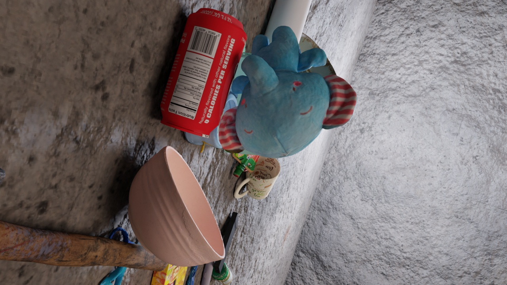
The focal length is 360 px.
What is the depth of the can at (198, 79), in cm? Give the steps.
Opposite edges: (222, 12), (183, 131)
Physical size parallel to the image plane: about 15.3 cm
Size in the image = sqrt((222 - 183)^2 + (131 - 12)^2) = 125 px
Distance from the camera = focal length * physical size / size in the image = 360 * 15.3 / 125 = 44.1 cm
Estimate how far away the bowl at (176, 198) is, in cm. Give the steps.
Opposite edges: (163, 147), (220, 260)
Physical size parallel to the image plane: about 15.2 cm
Size in the image = sqrt((220 - 163)^2 + (260 - 147)^2) = 127 px
Distance from the camera = focal length * physical size / size in the image = 360 * 15.2 / 127 = 43.1 cm
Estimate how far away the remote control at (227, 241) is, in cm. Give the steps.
Opposite edges: (233, 212), (214, 271)
Physical size parallel to the image plane: about 14.4 cm
Size in the image = sqrt((233 - 214)^2 + (271 - 212)^2) = 62 px
Distance from the camera = focal length * physical size / size in the image = 360 * 14.4 / 62 = 83.6 cm
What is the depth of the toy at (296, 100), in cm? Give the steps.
Opposite edges: (222, 115), (352, 114)
Physical size parallel to the image plane: about 16.3 cm
Size in the image = sqrt((352 - 222)^2 + (115 - 114)^2) = 130 px
Distance from the camera = focal length * physical size / size in the image = 360 * 16.3 / 130 = 45.1 cm
